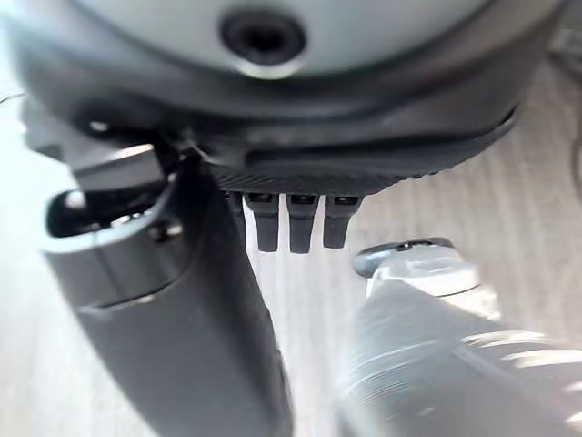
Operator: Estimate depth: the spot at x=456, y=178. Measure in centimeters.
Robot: 56.9 centimeters
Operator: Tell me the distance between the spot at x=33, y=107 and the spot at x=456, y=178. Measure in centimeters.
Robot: 65.5 centimeters
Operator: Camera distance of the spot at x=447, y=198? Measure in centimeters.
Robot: 56.8 centimeters
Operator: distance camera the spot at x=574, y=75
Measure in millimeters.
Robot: 534 millimeters
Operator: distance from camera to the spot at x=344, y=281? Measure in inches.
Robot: 23.6 inches
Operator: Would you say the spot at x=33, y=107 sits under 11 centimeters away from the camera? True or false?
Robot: True
